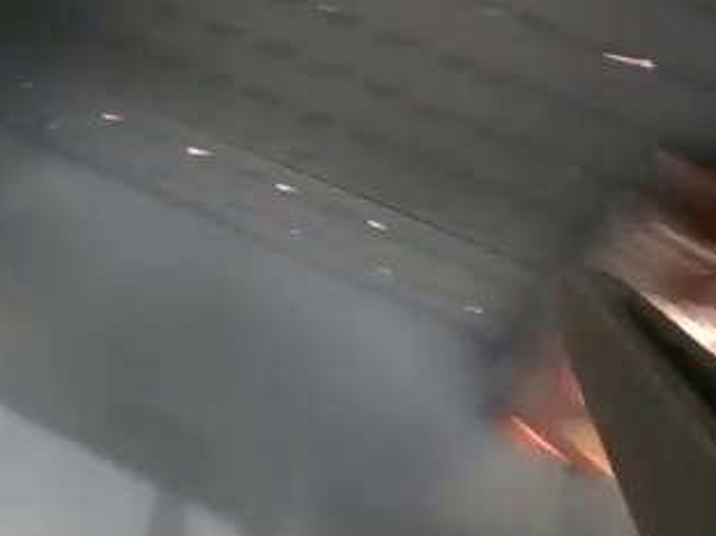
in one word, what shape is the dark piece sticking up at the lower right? wedge
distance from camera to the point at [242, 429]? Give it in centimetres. 35.4 centimetres.
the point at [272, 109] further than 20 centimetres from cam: Yes.
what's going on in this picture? it's a blurry, tilted close-up of a dark grey surface with rows of small light marks, with a dark gripper-like piece and some orange-red streaks on the right.
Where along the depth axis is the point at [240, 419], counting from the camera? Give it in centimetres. 35.7 centimetres.
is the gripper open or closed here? can't really tell, the view is too blurry and only part of it shows.
